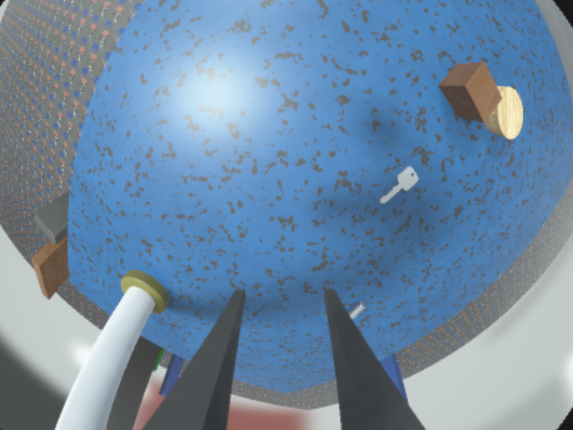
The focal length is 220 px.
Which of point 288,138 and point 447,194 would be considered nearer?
point 288,138

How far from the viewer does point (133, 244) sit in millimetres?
255

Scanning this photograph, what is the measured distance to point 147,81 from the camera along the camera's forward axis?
0.521 feet

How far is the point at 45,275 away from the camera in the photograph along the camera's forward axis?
0.933 m

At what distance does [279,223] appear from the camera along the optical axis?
0.234 metres

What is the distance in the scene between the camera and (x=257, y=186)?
0.215m

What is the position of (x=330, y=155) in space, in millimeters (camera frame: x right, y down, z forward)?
(42, -56, 199)

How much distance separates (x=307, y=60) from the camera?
0.157 meters

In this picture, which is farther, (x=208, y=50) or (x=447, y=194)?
(x=447, y=194)

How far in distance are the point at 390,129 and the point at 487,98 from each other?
0.111 meters

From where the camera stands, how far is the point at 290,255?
0.838ft

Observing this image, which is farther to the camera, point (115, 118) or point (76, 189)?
point (76, 189)

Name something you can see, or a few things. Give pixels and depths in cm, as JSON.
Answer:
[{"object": "battery", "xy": [357, 309], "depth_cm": 28.9}, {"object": "block", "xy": [471, 91], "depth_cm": 12.0}, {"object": "cylinder", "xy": [499, 119], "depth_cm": 13.8}, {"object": "key", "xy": [403, 183], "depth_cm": 20.7}]

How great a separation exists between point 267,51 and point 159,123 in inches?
4.95

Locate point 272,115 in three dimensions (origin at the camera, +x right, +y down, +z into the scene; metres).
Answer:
(-0.012, -0.090, 0.182)

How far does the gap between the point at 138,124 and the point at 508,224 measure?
1.801 ft

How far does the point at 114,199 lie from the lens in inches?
8.72

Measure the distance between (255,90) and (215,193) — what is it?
111mm
